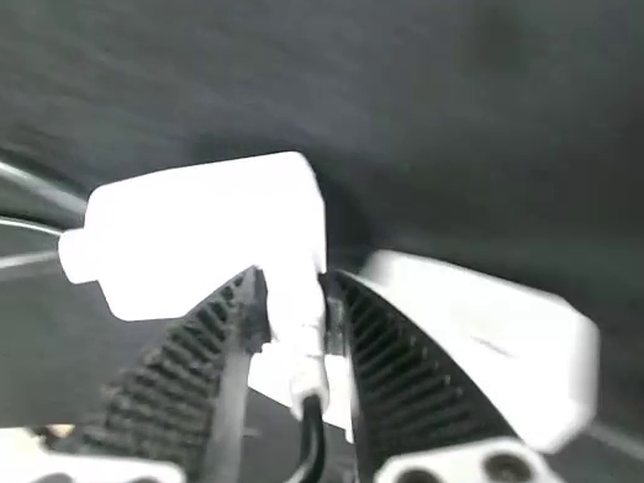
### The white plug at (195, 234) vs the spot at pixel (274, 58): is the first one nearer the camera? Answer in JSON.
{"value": false}

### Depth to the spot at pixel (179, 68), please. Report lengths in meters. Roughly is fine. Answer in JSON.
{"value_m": 0.12}

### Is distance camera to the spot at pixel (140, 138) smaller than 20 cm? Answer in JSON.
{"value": true}

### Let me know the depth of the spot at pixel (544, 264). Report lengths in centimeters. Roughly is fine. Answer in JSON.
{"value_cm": 13}

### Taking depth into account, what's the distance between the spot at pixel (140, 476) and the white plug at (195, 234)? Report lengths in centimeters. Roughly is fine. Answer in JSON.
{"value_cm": 7}

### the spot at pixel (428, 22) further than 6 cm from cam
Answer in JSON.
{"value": true}

